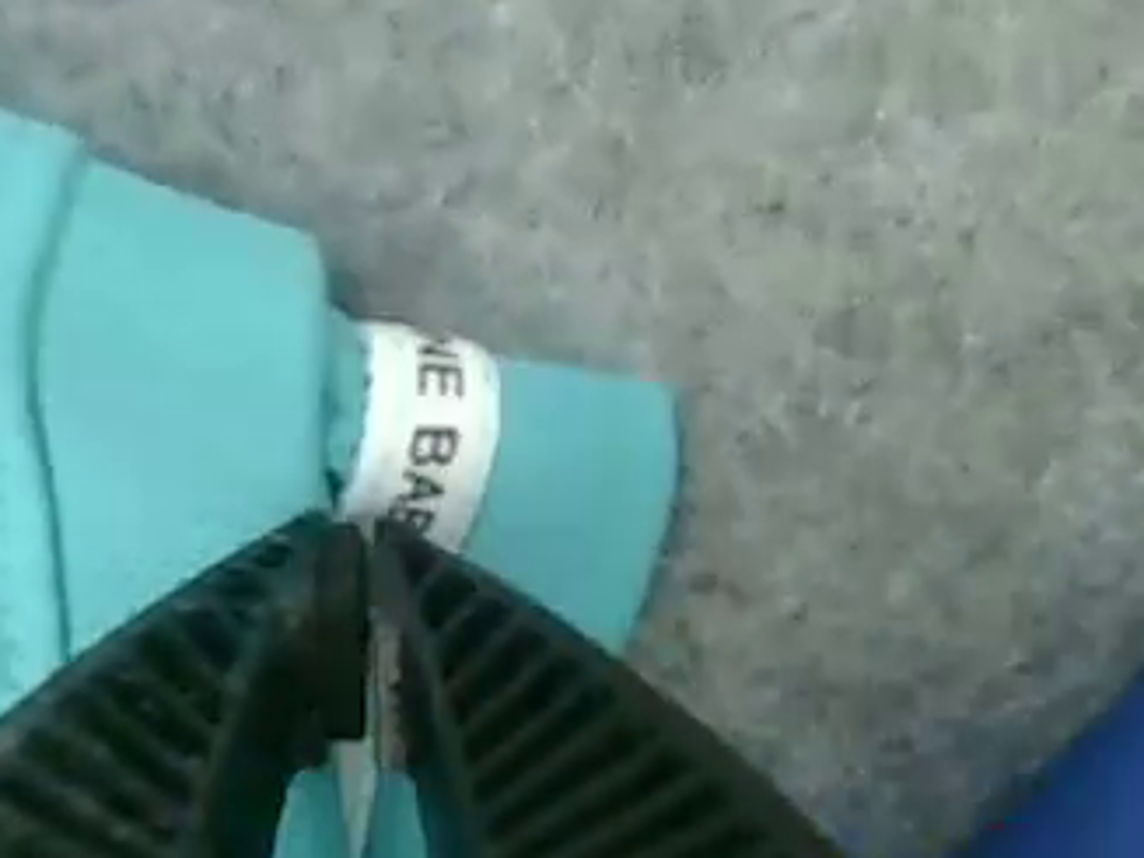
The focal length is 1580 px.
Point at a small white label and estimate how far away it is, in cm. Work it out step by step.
Pixel: (439, 390)
Edge pixels: (411, 528), (438, 337)
Apparent size = √((438 - 411)² + (528 - 337)²) = 193 px
Real size ≈ 1.6 cm
Depth = focal length × real size / apparent size = 1580 × 1.6 / 193 = 13.1 cm
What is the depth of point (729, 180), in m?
0.12
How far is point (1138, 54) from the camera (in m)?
0.12
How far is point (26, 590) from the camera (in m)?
0.13
